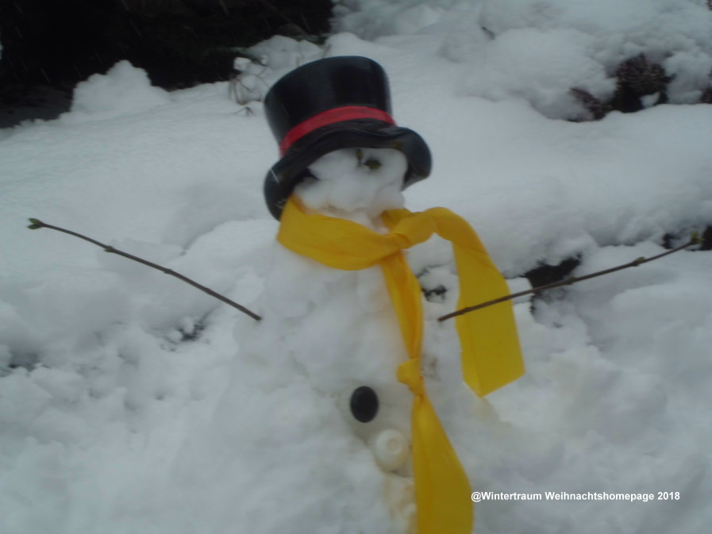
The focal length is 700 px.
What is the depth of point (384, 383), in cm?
79.5
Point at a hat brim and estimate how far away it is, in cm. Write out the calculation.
Position in the image: (337, 141)
Edges: (267, 173), (421, 138)
Size in the image = √((421 − 267)² + (173 − 138)²) = 158 px
Actual size ≈ 17.3 cm
Depth = focal length × actual size / size in the image = 700 × 17.3 / 158 = 76.6 cm
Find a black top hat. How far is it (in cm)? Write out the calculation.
Position in the image: (334, 121)
Edges: (274, 135), (390, 109)
Size in the image = √((390 − 274)² + (135 − 109)²) = 119 px
Actual size ≈ 13.4 cm
Depth = focal length × actual size / size in the image = 700 × 13.4 / 119 = 78.8 cm
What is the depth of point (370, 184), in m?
0.790
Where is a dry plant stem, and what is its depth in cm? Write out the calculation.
Position in the image: (566, 281)
Edges: (437, 319), (699, 240)
Size in the image = √((699 − 437)² + (319 − 240)²) = 274 px
Actual size ≈ 30.3 cm
Depth = focal length × actual size / size in the image = 700 × 30.3 / 274 = 77.4 cm
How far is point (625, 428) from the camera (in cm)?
89.8
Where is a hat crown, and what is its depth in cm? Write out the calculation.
Position in the image: (325, 90)
Edges: (264, 108), (385, 73)
Size in the image = √((385 − 264)² + (108 − 73)²) = 126 px
Actual size ≈ 14.3 cm
Depth = focal length × actual size / size in the image = 700 × 14.3 / 126 = 79.4 cm
